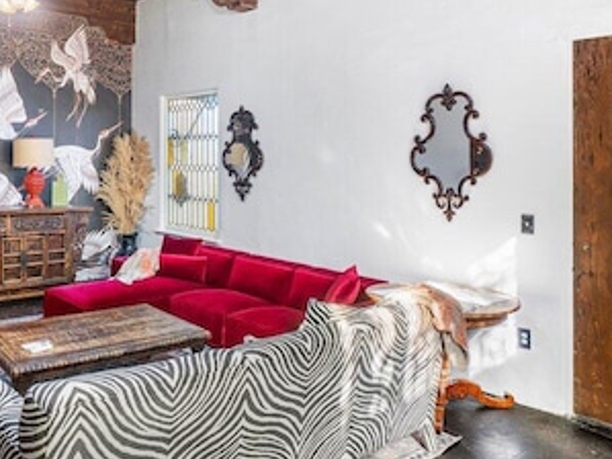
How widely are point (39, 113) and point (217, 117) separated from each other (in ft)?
6.70

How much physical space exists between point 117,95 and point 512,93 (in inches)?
183

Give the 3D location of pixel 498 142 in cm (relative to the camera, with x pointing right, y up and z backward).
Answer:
(112, 53, -361)

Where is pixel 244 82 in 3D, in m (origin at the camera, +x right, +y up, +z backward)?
(-0.57, 1.34, -5.26)

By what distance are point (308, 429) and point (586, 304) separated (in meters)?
1.79

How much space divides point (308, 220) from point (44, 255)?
2.73m

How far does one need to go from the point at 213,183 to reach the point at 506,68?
3.21 metres

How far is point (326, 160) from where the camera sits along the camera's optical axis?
15.2 feet

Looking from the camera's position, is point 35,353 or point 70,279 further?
point 70,279

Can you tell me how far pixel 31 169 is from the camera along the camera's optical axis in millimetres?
5841

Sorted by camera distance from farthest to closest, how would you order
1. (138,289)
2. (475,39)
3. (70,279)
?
(70,279)
(138,289)
(475,39)

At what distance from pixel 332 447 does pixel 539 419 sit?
148 cm

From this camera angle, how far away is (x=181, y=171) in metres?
6.31

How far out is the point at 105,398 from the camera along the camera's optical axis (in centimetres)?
182

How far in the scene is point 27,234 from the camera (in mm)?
5526

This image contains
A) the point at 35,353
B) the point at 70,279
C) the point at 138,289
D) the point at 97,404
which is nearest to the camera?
the point at 97,404

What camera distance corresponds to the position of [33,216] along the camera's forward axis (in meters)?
5.54

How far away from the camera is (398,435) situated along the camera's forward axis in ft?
9.67

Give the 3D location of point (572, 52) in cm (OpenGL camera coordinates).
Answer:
(143, 98, -329)

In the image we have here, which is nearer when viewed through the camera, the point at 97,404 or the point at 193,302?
the point at 97,404

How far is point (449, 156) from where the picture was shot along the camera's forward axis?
3836mm

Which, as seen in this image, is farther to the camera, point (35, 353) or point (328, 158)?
point (328, 158)

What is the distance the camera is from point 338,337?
2518 mm
